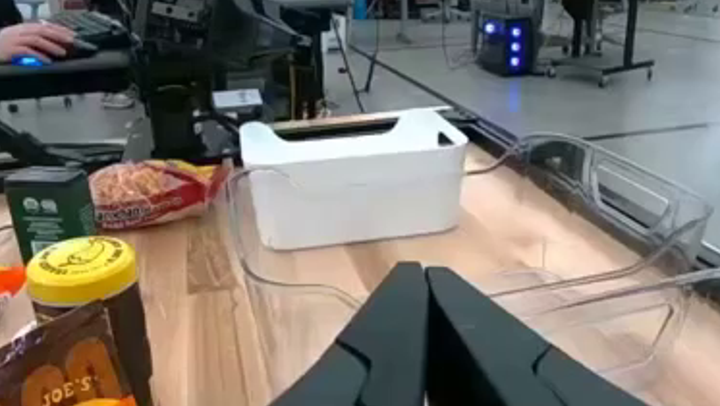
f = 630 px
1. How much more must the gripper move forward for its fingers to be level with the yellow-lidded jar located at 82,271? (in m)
Around 0.158 m to go.
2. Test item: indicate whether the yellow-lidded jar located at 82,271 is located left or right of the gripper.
Looks like left.
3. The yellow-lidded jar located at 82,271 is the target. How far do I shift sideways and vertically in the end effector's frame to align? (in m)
The gripper should go 0.142 m left and 0.081 m down.
